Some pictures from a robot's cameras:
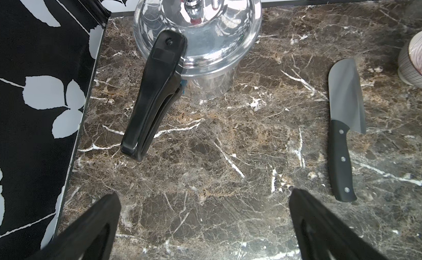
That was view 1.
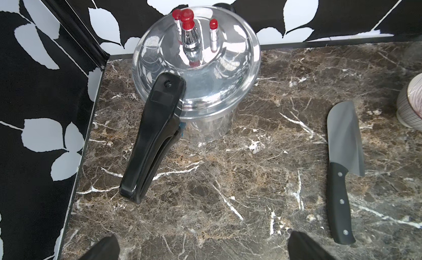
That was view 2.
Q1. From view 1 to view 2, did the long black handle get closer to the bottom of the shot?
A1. Yes.

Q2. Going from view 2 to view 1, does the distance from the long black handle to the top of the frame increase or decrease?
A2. Decrease.

